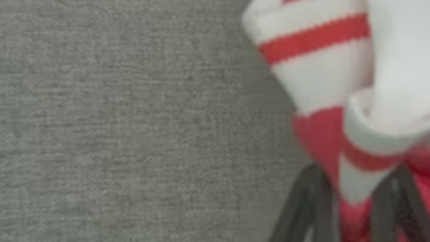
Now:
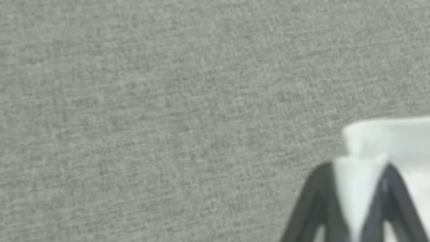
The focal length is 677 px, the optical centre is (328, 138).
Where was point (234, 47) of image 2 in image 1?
out of view
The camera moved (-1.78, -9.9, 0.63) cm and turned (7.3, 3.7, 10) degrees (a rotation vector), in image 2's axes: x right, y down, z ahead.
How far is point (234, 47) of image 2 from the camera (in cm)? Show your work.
Same point in image 1: out of view, so can't triangulate
Depth by eye ≈ 24.3 cm
